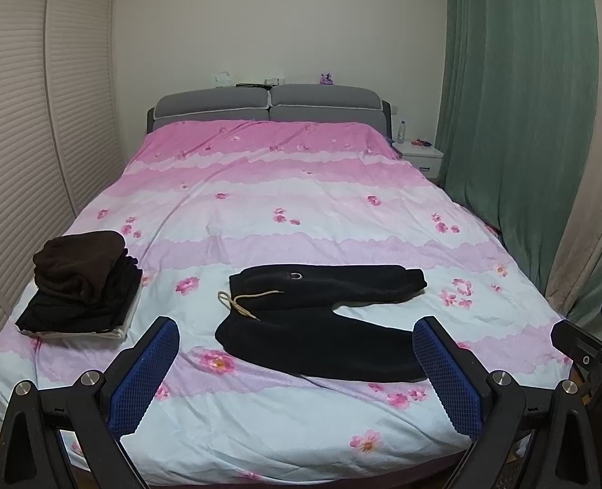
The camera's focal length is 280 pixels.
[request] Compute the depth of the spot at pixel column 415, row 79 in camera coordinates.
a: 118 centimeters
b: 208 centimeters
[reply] b
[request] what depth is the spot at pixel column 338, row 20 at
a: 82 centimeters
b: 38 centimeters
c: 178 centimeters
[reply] c
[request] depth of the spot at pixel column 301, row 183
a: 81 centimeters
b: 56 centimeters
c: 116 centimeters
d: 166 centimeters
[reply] c
